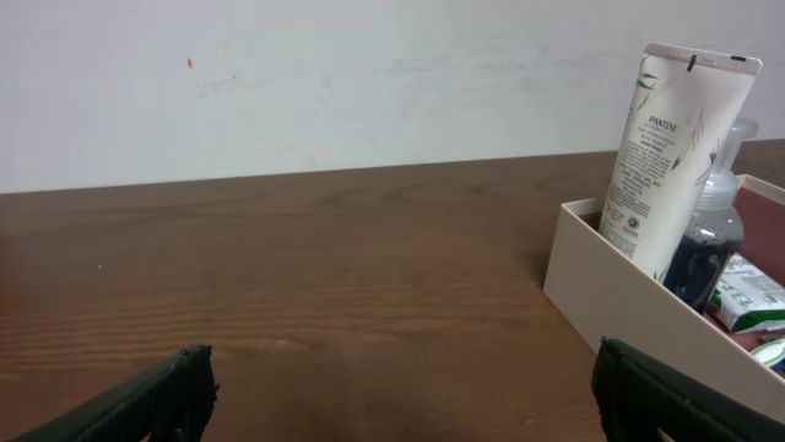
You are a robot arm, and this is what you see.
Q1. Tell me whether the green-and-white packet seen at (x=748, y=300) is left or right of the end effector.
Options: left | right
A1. right

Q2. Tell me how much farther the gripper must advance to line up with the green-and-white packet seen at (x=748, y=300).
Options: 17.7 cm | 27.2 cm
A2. 17.7 cm

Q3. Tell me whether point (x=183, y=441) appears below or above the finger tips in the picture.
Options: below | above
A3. below

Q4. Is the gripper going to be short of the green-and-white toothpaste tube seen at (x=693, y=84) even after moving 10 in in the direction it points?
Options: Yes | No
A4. No

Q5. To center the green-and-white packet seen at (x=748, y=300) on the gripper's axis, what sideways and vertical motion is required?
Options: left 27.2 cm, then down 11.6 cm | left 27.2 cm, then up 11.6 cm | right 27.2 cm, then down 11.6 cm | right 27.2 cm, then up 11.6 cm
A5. right 27.2 cm, then down 11.6 cm

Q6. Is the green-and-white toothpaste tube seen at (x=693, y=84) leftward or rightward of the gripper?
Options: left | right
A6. right

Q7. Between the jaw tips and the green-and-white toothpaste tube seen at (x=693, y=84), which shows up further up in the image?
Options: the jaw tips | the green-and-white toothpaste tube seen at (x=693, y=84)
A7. the green-and-white toothpaste tube seen at (x=693, y=84)

